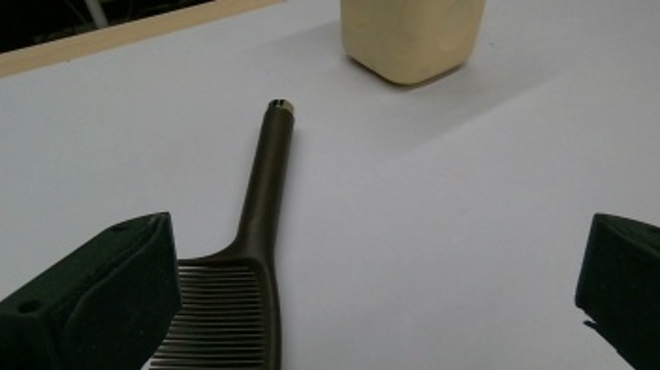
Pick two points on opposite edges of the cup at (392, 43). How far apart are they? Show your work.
Actual span: about 9.6 cm
Opposite edges: (343, 43), (474, 43)
Span in pixels = 474 - 343 = 131 px
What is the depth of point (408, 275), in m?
0.189
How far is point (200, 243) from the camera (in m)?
0.201
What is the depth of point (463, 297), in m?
0.181
